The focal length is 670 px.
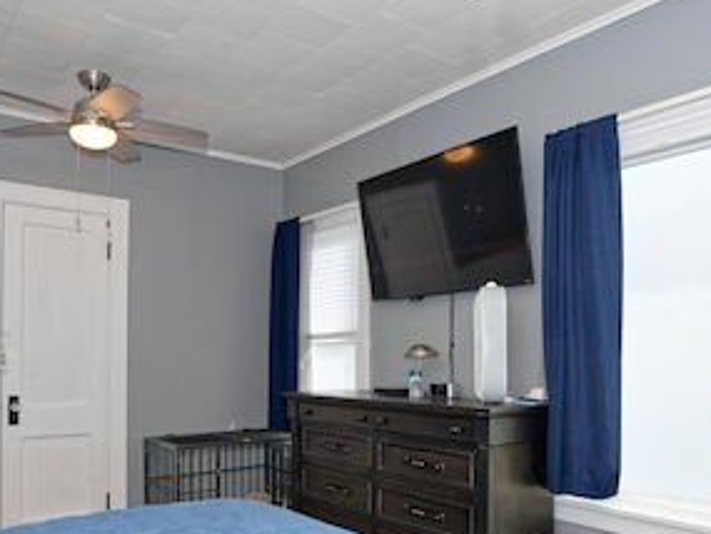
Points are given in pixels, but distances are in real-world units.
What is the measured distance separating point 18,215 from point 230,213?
1.48 meters

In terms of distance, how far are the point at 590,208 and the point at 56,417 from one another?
3.59 meters

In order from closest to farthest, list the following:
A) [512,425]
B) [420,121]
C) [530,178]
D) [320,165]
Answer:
[512,425], [530,178], [420,121], [320,165]

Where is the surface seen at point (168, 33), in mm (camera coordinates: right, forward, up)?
(-901, 3513, 1104)

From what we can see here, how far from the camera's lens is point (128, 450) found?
468 centimetres

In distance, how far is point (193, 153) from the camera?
5.23 m

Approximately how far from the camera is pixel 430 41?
3568mm

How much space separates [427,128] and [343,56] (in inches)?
30.2

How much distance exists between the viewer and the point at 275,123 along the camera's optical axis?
4.74 m

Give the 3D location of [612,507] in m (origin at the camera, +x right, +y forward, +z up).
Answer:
(1.19, 2.91, -1.11)

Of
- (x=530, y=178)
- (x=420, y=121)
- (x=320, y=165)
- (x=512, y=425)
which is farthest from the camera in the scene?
(x=320, y=165)

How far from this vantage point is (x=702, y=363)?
112 inches

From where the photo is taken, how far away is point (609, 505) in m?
2.93

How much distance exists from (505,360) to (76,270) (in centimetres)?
298

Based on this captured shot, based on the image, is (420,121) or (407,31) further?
(420,121)

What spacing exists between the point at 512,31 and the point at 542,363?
1642mm

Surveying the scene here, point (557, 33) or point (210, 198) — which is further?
point (210, 198)

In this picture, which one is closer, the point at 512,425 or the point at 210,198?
the point at 512,425

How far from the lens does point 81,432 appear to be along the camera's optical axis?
4530mm

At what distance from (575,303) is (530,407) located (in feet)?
1.74

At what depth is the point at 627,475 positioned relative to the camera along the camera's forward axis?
3015 millimetres

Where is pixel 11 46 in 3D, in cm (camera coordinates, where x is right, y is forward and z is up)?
(-173, 367, 108)

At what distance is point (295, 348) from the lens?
5.17 metres
